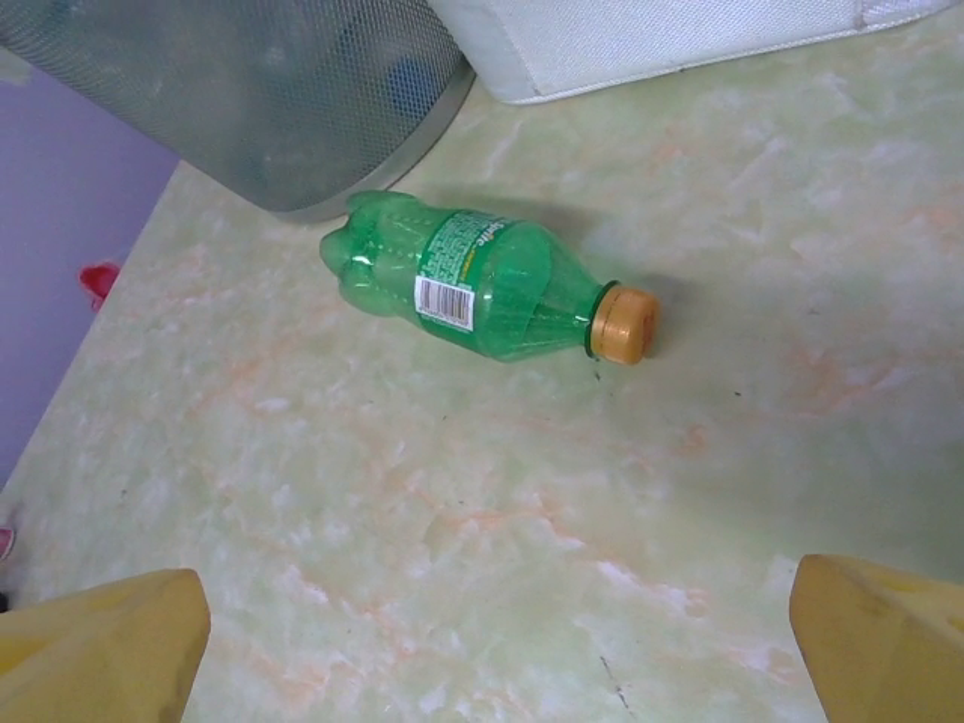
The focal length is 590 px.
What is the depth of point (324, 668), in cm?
26.9
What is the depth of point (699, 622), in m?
0.20
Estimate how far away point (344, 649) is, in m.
0.27
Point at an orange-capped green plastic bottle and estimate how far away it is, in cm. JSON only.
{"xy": [487, 282], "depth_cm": 23.3}
